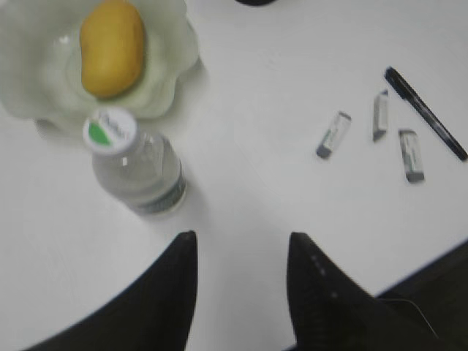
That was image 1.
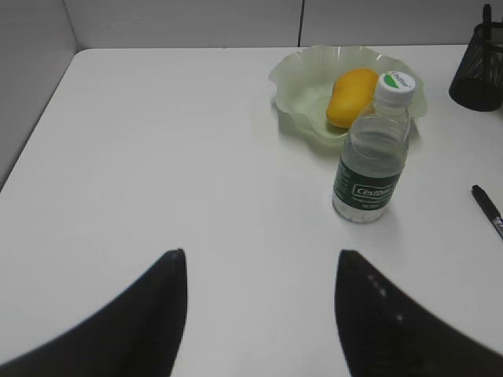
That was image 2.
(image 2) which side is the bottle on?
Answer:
Right.
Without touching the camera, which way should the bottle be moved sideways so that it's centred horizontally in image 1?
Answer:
Right.
